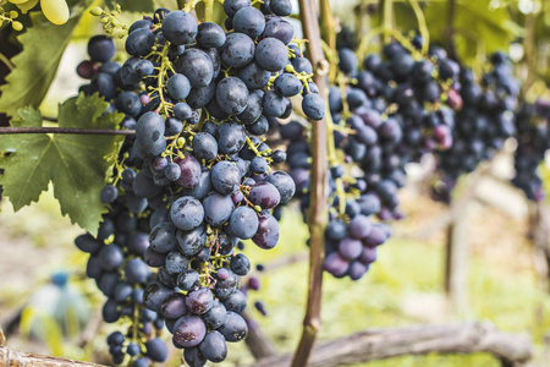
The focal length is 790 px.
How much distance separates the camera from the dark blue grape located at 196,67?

About 42.7 cm.

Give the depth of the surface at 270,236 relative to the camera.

About 44.8 cm.

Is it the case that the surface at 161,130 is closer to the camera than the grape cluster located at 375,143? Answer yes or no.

Yes.

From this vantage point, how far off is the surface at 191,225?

About 43.2 cm.

